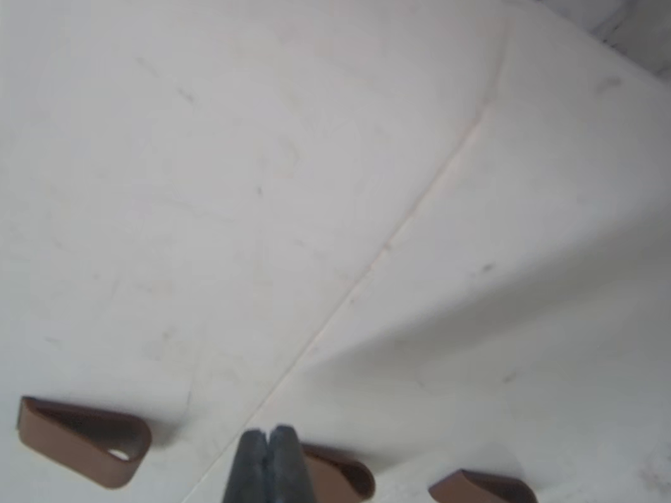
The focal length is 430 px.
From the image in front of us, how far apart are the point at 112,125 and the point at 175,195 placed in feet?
0.048

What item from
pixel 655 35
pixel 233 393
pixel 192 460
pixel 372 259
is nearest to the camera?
pixel 372 259

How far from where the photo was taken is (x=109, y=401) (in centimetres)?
11.3

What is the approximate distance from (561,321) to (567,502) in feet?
0.437

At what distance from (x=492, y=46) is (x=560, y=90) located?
0.013 meters

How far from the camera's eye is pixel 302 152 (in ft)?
0.210

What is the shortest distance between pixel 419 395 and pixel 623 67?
93 mm

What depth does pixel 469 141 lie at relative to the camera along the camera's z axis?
0.223 feet

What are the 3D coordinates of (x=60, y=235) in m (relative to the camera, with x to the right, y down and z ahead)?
(-0.050, -0.003, 0.069)

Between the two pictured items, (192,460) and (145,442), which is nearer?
(145,442)

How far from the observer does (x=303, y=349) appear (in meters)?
0.107

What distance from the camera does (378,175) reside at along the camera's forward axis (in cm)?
6.9

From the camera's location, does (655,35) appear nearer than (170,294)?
No

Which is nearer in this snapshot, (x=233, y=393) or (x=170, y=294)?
(x=170, y=294)

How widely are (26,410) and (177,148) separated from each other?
9.3 cm

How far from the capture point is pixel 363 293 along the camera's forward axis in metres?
0.092

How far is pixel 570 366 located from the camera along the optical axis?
0.134m

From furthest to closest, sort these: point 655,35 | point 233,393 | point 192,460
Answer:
point 655,35 → point 192,460 → point 233,393

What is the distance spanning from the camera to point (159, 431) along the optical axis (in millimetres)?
129

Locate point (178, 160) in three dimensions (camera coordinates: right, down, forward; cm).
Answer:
(-2.4, -1.3, 6.2)

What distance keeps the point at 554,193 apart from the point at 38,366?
0.386 feet

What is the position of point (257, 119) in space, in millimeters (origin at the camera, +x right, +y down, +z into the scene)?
(-11, -18, 59)

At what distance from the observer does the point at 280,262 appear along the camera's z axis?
81 millimetres
